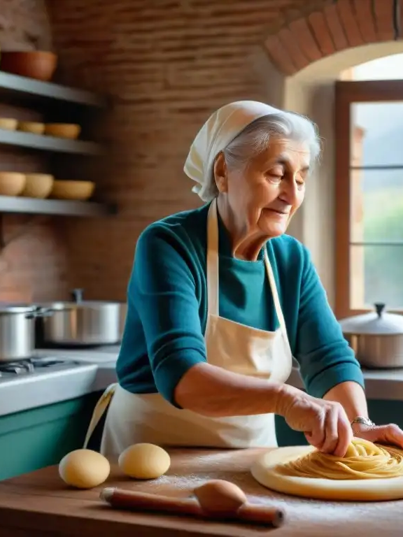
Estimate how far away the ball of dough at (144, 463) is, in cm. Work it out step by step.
Endpoints: (118, 461), (170, 461)
Actual size ≈ 10.2 cm
Apparent size = 170 - 118 = 52 px
Focal length ≈ 910 px
Depth = focal length · actual size / apparent size = 910 · 10.2 / 52 = 178.5 cm
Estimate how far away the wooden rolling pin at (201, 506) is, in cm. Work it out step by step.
Endpoints: (102, 488), (284, 510)
Actual size ≈ 30.5 cm
Apparent size = √((284 - 102)² + (510 - 488)²) = 183 px
Depth = focal length · actual size / apparent size = 910 · 30.5 / 183 = 151.7 cm
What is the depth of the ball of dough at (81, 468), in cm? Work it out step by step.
Endpoints: (58, 468), (110, 468)
Actual size ≈ 9.9 cm
Apparent size = 110 - 58 = 52 px
Depth = focal length · actual size / apparent size = 910 · 9.9 / 52 = 173.2 cm
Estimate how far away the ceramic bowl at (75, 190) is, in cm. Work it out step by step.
Endpoints: (52, 188), (94, 191)
Actual size ≈ 17.4 cm
Apparent size = √((94 - 52)² + (191 - 188)²) = 42 px
Depth = focal length · actual size / apparent size = 910 · 17.4 / 42 = 377.0 cm
